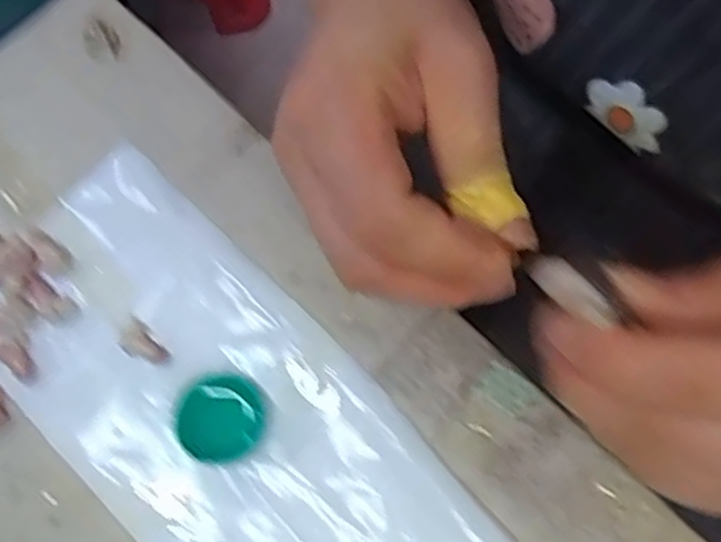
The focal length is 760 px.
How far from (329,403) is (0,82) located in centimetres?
19.5

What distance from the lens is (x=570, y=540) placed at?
10.65 inches

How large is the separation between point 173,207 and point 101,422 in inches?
3.41

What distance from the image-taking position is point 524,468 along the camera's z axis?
278 mm

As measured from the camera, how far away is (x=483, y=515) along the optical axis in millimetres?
268

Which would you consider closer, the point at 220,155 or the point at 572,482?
the point at 572,482

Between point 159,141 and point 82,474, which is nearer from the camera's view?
point 82,474

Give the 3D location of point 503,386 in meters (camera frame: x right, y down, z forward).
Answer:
(0.053, 0.043, 0.285)

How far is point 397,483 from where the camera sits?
273mm

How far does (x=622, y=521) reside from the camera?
0.273 m

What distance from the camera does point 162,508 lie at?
27.3 cm

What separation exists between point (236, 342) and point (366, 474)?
6.9cm

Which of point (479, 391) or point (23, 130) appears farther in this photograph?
point (23, 130)

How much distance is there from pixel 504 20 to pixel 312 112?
0.465ft

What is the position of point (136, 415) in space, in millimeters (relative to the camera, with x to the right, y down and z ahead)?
(-83, 53, 282)

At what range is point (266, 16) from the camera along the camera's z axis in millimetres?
1192

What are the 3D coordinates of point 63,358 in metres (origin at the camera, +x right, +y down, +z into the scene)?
(-0.110, 0.033, 0.283)

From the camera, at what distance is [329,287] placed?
0.980 feet

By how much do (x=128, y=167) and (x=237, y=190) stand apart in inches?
1.77

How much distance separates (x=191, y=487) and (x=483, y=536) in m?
0.105

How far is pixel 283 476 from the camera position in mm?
276
